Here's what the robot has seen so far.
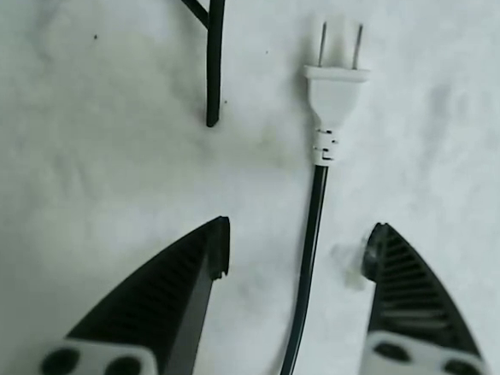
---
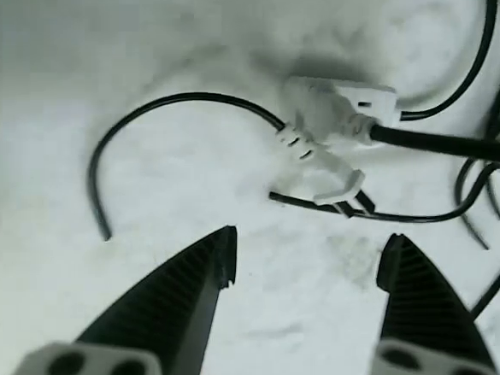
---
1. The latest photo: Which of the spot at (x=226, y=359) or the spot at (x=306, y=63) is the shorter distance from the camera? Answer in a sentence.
Between the spot at (x=226, y=359) and the spot at (x=306, y=63), the one more in the foreground is the spot at (x=306, y=63).
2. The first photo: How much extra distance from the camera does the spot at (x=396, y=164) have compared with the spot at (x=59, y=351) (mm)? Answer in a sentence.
With the spot at (x=59, y=351) set to zero depth, the spot at (x=396, y=164) sits at 83 mm.
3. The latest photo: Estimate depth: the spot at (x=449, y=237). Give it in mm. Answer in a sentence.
The camera is separated from the spot at (x=449, y=237) by 246 mm.
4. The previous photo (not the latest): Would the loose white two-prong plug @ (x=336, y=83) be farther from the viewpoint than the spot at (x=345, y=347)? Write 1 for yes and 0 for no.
0
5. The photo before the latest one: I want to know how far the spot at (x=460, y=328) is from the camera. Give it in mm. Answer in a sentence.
From the look of it, the spot at (x=460, y=328) is 84 mm from the camera.
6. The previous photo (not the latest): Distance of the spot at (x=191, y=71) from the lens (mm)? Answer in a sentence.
The photo places the spot at (x=191, y=71) at a depth of 154 mm.
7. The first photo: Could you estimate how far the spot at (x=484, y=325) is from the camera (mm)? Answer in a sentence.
The spot at (x=484, y=325) has a depth from the camera of 169 mm.
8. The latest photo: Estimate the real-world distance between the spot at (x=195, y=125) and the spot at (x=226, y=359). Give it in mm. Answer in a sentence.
The distance separating the spot at (x=195, y=125) and the spot at (x=226, y=359) is roughly 140 mm.
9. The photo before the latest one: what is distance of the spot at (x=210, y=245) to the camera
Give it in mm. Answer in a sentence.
The camera is separated from the spot at (x=210, y=245) by 121 mm.
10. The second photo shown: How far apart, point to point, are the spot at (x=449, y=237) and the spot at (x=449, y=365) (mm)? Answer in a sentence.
The segment joining the spot at (x=449, y=237) and the spot at (x=449, y=365) has a length of 196 mm.
